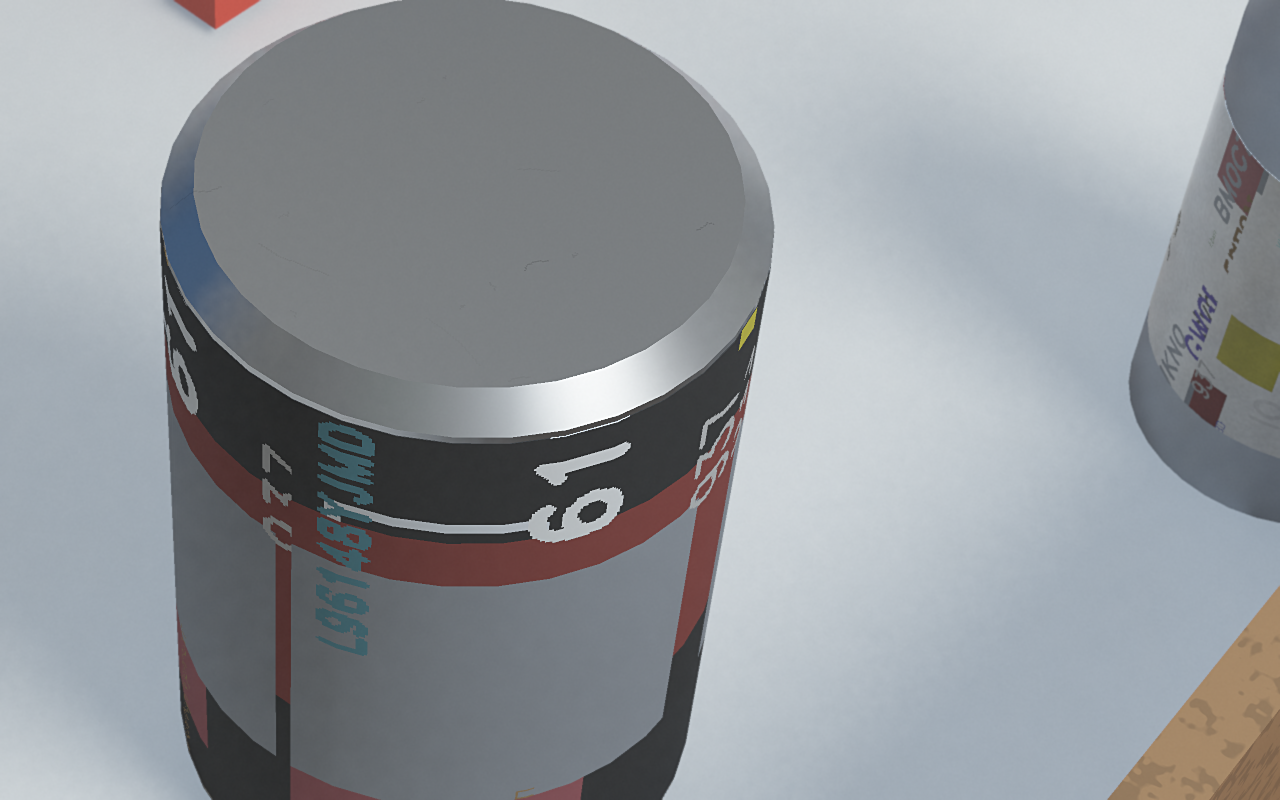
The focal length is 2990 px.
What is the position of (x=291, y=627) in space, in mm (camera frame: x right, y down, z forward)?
(-43, 28, 372)

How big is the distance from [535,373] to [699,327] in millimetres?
21

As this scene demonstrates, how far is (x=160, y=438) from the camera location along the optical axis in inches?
18.50

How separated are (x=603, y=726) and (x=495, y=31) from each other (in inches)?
3.60

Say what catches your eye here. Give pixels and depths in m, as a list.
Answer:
- can (453, 405): 0.336 m

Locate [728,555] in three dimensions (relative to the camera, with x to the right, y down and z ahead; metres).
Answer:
(0.014, 0.024, 0.465)

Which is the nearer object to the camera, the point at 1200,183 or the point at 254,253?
the point at 254,253

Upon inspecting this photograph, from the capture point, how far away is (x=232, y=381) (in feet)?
1.136

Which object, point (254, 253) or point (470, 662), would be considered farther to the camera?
point (470, 662)

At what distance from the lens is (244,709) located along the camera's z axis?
0.394 meters

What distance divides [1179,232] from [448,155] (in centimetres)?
15.1

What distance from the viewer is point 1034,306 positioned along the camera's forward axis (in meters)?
0.506

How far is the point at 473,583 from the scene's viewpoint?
35.7 centimetres

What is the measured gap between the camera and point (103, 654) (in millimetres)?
442

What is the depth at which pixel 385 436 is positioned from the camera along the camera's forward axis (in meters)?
0.338

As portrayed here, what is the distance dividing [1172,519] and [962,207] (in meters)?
0.073

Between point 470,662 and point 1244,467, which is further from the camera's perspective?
point 1244,467

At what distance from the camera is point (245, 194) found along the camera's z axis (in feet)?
1.159
